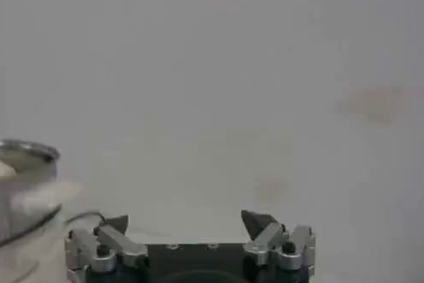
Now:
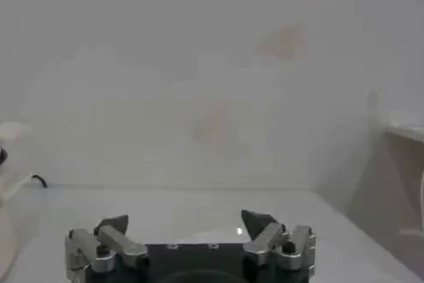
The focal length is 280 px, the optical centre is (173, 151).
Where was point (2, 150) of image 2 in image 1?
[57, 205]
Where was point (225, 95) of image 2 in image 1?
[297, 157]
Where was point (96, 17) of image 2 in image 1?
[167, 70]
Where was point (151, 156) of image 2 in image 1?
[209, 212]
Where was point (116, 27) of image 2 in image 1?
[186, 80]
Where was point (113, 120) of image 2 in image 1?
[173, 170]
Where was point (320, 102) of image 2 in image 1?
out of view
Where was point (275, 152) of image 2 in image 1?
[357, 230]
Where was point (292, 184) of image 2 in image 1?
[379, 273]
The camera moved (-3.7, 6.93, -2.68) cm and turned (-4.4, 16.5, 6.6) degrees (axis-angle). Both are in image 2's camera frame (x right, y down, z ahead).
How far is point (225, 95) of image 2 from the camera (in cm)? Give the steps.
Match in image 1: (297, 157)
Lens distortion: small
Without the rotation = (297, 157) rotated by (4.4, -16.5, -6.6) degrees = (208, 127)
Disparity in y = 127 − 95 = 32 px
Pixels from centre = 127 − 151 = -24 px
Depth = (focal length × move down − pixels from centre × move ahead) ÷ disparity = (280 × 6.93 − (-24) × (-2.68)) ÷ 32 = (1940.4 − 64.32) ÷ 32 = 1876.08 ÷ 32 = 58.6 cm
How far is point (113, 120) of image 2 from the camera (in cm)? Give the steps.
Match in image 1: (173, 170)
Lens distortion: small
Without the rotation = (173, 170) rotated by (4.4, -16.5, -6.6) degrees = (91, 153)
Disparity in y = 153 − 120 = 33 px
Pixels from centre = 153 − 151 = 2 px
Depth = (focal length × move down − pixels from centre × move ahead) ÷ disparity = (280 × 6.93 − 2 × (-2.68)) ÷ 33 = (1940.4 − (-5.36)) ÷ 33 = 1945.76 ÷ 33 = 59.0 cm
